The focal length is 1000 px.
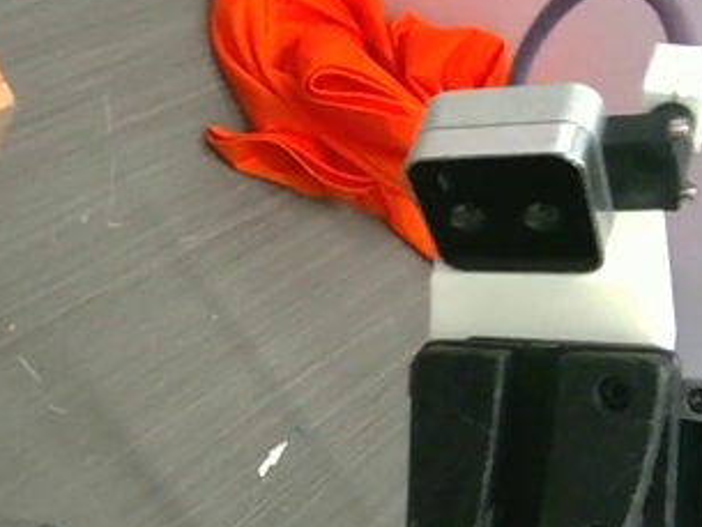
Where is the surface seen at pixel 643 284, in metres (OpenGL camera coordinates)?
(0.058, -0.005, -0.208)

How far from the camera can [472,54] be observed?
67.2 centimetres

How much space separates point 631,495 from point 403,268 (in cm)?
43.5

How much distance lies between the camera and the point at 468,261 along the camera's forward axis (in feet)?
0.708

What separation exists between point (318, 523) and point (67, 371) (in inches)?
6.51

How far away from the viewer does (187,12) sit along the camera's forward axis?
561 mm

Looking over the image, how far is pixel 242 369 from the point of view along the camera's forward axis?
0.537 meters

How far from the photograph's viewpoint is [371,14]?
0.636 metres

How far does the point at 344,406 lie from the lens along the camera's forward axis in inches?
22.38

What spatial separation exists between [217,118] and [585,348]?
0.392 meters

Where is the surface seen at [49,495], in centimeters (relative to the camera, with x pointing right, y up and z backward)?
(-14.8, -11.3, -46.6)

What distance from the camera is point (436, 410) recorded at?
7.82 inches

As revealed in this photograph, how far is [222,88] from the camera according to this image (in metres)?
0.564

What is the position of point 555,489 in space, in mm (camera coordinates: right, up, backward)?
(37, -42, -184)

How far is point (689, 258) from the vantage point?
2.525 feet

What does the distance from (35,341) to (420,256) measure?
246 mm

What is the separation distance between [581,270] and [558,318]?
0.42 inches
